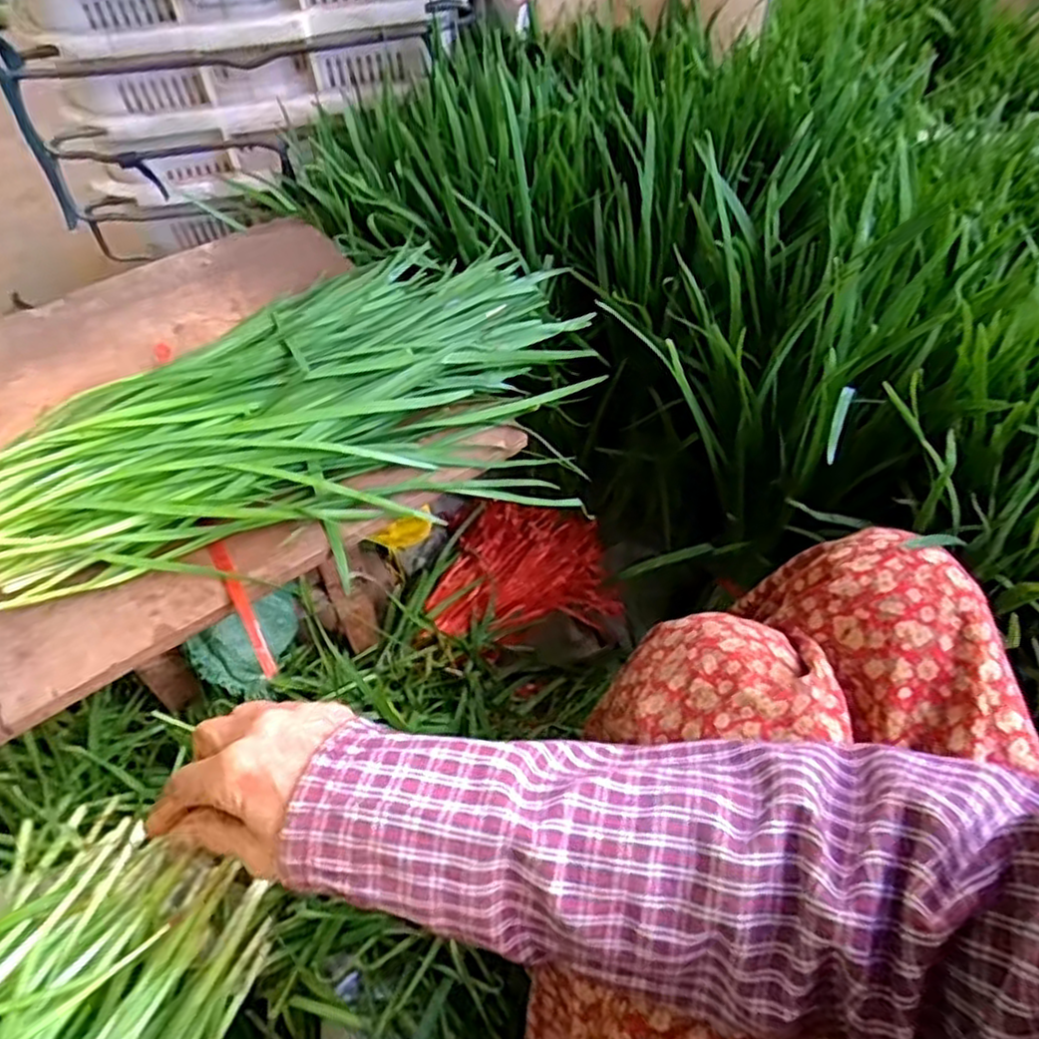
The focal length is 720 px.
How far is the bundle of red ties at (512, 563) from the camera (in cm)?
86.9
